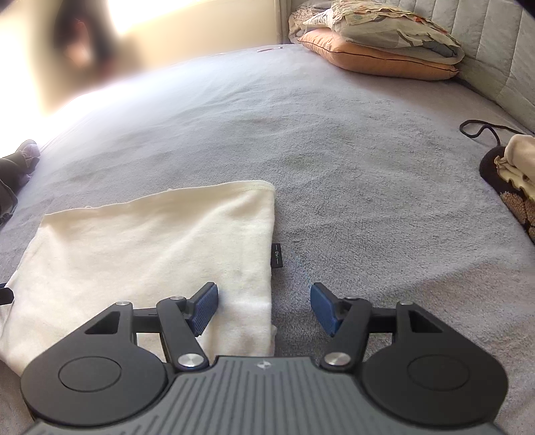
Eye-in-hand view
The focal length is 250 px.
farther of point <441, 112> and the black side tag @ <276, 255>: point <441, 112>
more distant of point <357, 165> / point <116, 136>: point <116, 136>
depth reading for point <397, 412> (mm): 36
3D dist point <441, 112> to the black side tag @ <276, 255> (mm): 441
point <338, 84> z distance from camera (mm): 480
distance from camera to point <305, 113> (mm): 373
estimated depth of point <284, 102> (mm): 421
